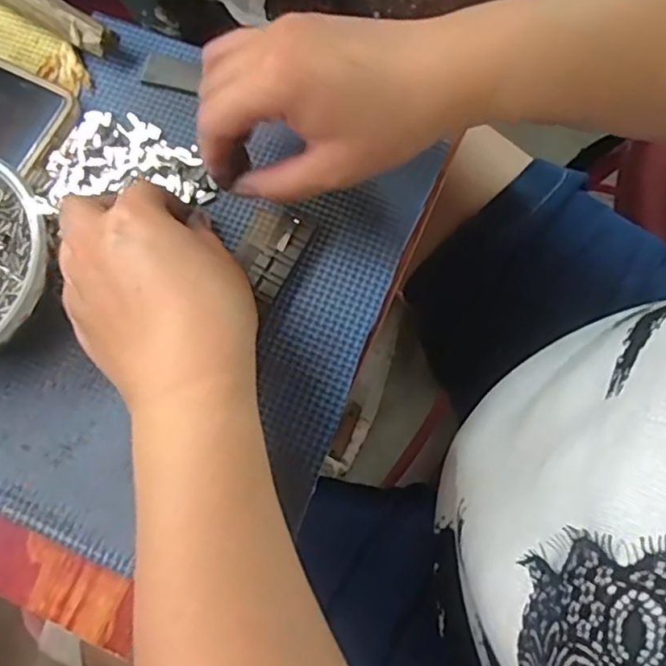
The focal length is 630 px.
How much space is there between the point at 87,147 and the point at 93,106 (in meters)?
0.032

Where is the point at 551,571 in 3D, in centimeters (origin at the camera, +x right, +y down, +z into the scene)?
(7.4, 8.0, 21.6)

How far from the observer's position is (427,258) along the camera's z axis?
524mm

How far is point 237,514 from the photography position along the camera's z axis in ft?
0.741

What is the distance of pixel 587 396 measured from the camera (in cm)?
29.1

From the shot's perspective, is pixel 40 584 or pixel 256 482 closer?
pixel 256 482

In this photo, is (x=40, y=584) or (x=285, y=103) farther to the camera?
(x=40, y=584)

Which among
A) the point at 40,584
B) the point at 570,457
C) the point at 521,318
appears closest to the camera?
the point at 570,457

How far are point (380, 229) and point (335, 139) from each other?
0.270ft

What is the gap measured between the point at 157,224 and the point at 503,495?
20.5cm

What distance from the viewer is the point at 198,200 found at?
34.1cm

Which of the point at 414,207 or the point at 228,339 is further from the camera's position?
the point at 414,207

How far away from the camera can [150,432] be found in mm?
238

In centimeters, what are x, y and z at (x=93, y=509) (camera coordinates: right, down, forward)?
(-11.7, 8.6, 30.9)

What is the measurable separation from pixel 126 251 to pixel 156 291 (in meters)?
0.023

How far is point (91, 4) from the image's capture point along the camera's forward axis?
37.6 cm

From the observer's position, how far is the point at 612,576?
0.189 metres

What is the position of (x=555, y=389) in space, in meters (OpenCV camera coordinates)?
(0.120, 0.030, 0.341)

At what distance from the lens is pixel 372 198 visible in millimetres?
341

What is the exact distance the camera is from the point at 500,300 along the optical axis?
1.650ft

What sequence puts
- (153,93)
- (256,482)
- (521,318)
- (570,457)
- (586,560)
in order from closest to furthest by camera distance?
(586,560) < (256,482) < (570,457) < (153,93) < (521,318)

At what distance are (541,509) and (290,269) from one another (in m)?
0.162

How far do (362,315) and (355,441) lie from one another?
77.3 centimetres
